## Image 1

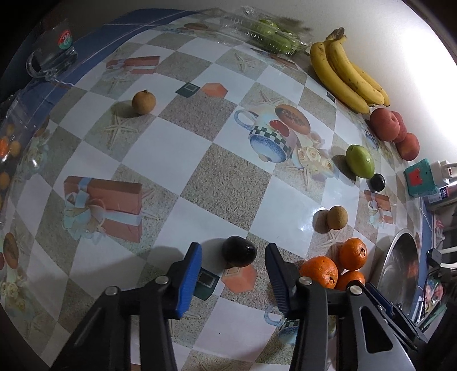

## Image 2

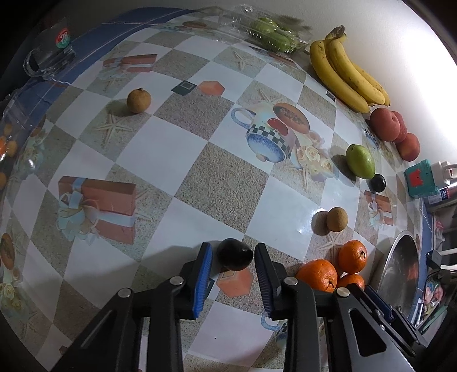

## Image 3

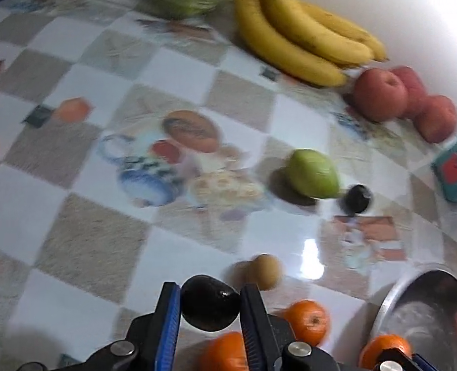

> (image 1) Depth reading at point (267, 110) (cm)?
About 19.1 centimetres.
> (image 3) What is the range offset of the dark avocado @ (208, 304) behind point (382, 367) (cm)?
About 5.8 centimetres.
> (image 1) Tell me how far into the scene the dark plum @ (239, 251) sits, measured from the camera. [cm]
About 12.7 centimetres.
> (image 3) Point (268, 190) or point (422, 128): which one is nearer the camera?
Point (268, 190).
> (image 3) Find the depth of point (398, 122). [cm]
About 40.8 centimetres.
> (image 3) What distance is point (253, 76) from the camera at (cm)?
About 32.4 centimetres.
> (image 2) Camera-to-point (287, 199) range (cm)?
About 16.6 centimetres.
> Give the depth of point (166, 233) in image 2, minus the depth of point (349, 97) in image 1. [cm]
-9.9 centimetres.
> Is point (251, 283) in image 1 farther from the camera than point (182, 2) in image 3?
No.
